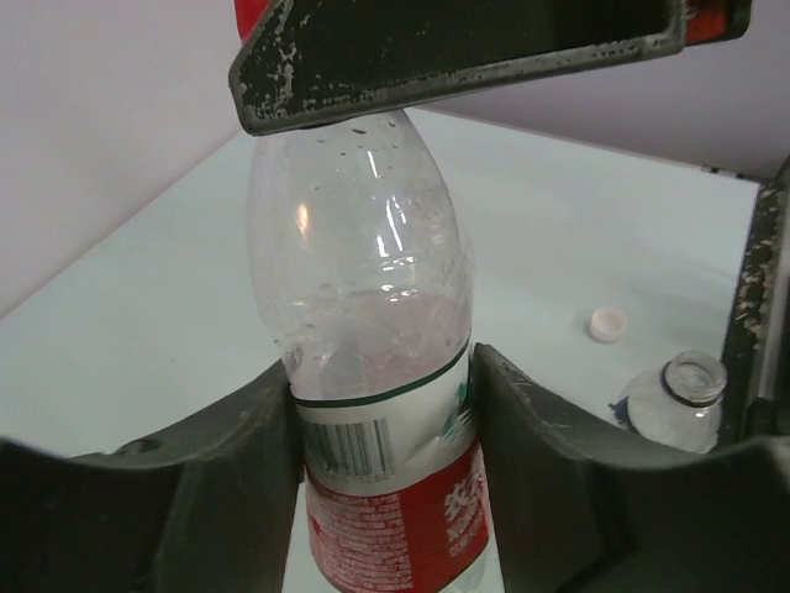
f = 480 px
- At a constant speed, which of the open bottle at x=675, y=395 or the white cap at x=607, y=323 would the camera reach sooner if heading straight for it?
= the open bottle
- Turning the image 90 degrees clockwise, in which half would the white cap at x=607, y=323 land, top or bottom?
= bottom
